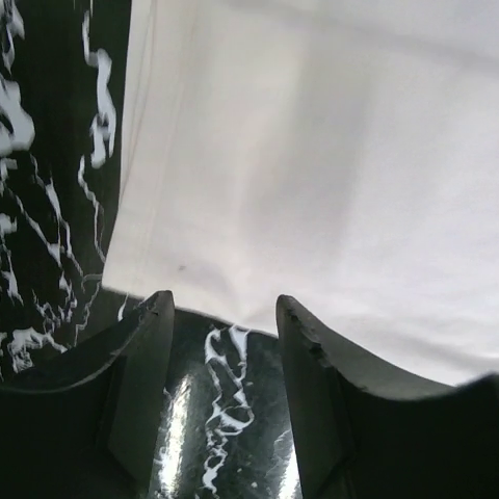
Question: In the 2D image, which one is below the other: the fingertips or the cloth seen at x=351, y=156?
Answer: the fingertips

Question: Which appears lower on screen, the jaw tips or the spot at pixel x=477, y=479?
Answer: the spot at pixel x=477, y=479

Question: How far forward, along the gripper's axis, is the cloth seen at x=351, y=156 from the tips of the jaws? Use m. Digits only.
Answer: 0.068

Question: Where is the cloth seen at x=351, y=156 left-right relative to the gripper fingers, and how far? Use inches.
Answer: right: 2.2

